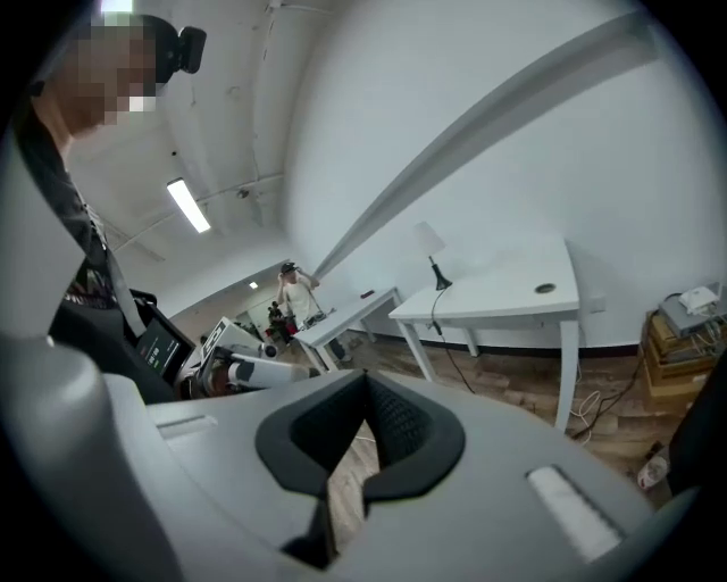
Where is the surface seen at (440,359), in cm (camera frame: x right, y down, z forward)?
(65.6, 66.5, 140.0)

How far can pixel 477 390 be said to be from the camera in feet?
2.95

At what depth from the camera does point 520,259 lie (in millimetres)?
627

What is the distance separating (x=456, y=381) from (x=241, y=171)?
342.6 centimetres

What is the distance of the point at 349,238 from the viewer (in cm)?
190.4

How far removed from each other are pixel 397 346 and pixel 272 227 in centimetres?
356.8

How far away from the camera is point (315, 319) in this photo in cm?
194.0

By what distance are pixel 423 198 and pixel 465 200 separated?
29.3 cm

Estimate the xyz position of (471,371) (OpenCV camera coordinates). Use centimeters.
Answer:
(77.5, 63.2, 107.5)

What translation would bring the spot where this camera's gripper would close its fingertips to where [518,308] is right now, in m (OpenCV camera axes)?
(0.419, 0.010, 0.269)

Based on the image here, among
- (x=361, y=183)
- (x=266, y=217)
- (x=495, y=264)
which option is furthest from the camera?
(x=266, y=217)

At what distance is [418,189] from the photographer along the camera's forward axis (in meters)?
1.04

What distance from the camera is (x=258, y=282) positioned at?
4.26m

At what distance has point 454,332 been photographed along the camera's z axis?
133.0cm

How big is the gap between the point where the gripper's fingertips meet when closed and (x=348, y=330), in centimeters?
351.5

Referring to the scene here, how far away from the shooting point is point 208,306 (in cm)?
354.9

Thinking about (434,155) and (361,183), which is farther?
(361,183)

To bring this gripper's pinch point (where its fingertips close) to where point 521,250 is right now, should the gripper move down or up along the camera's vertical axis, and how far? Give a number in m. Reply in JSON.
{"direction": "up", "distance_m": 0.237}

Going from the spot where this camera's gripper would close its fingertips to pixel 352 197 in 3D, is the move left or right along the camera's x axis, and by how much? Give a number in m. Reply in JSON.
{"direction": "left", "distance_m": 0.115}

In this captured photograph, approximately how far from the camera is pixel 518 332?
880mm

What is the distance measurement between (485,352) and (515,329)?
0.95 meters

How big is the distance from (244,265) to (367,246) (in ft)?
9.57

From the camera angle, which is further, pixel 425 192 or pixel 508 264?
pixel 425 192

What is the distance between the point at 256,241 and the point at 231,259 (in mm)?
661

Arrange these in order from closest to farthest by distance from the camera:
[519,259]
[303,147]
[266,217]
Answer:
[519,259]
[303,147]
[266,217]

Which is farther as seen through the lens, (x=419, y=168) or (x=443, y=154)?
(x=419, y=168)

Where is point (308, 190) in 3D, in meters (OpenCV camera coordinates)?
(-0.726, -1.182, 1.909)
